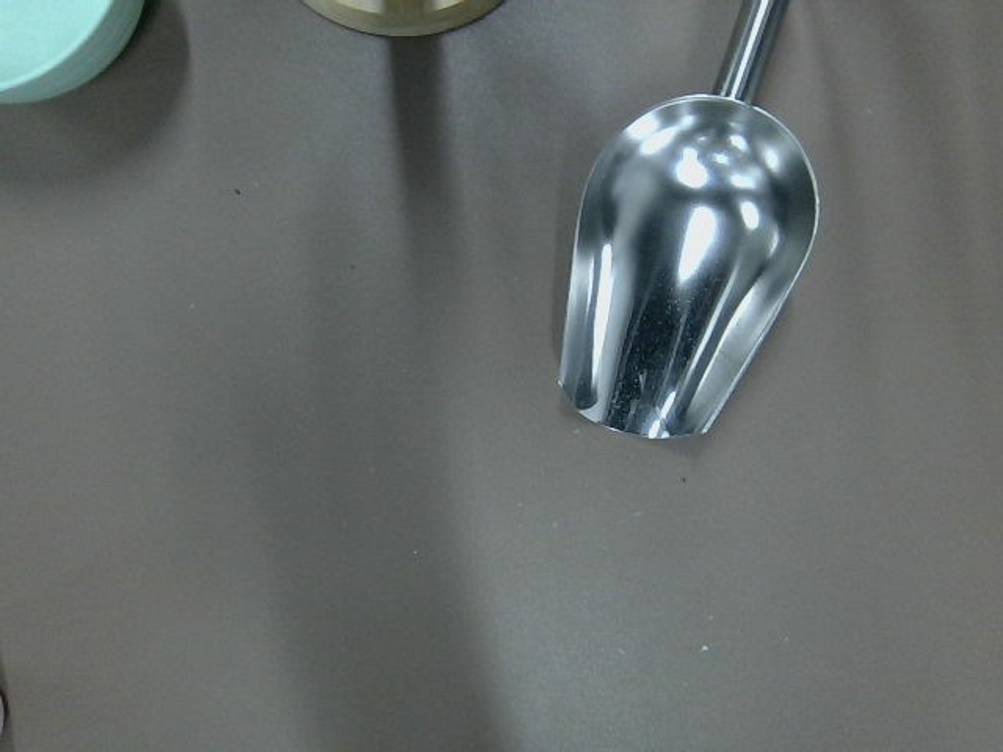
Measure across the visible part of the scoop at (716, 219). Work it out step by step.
Physical size ≈ 10.0 cm
Edges: (586, 187), (813, 243)
Apparent size = sqrt((813 - 586)^2 + (243 - 187)^2) = 234 px
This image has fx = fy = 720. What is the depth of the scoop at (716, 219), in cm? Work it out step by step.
Distance = focal length * physical size / apparent size = 720 * 10.0 / 234 = 30.8 cm
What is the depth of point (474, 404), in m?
0.34
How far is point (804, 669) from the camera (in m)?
0.34
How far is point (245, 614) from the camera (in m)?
0.34
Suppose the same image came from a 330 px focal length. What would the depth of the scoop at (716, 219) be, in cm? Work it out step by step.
Distance = focal length * physical size / apparent size = 330 * 10.0 / 234 = 14.1 cm
